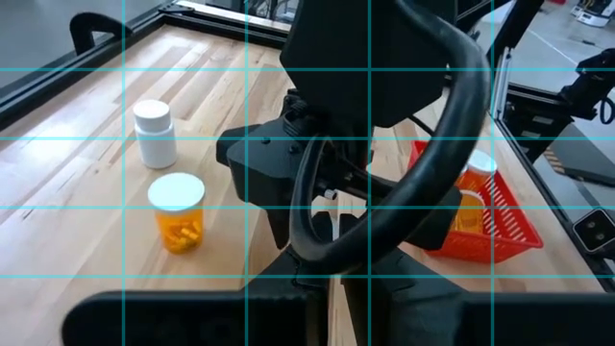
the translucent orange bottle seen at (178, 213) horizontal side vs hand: left
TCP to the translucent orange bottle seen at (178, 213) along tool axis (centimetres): 12.8
